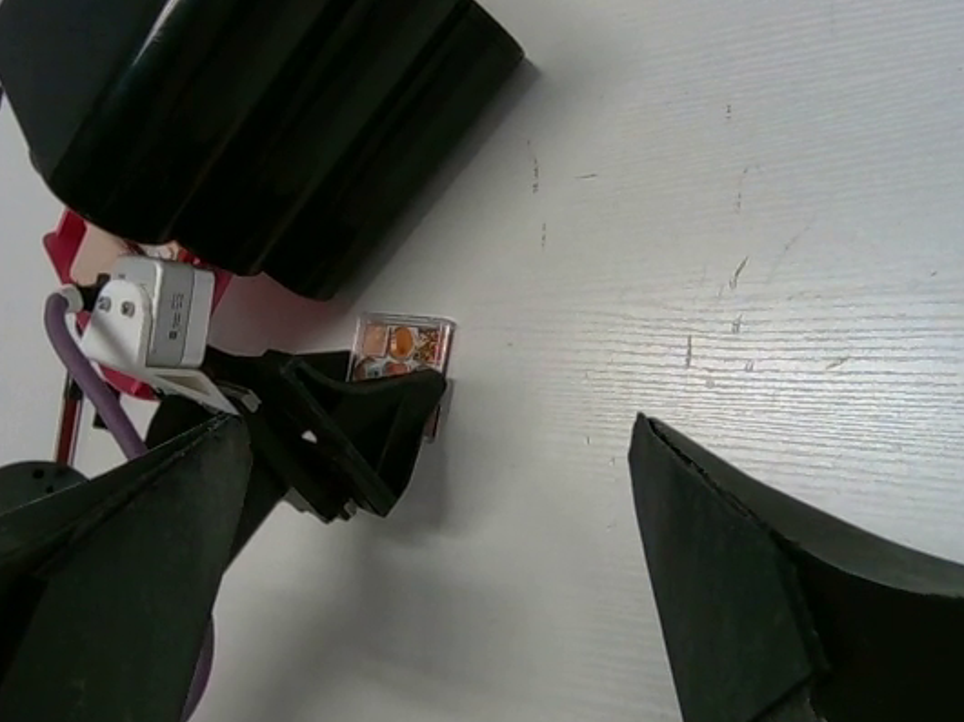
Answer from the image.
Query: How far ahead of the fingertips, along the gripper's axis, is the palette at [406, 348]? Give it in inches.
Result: About 7.4 inches along the axis.
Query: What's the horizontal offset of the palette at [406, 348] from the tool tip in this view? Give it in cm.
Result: About 3.3 centimetres to the left, I think.
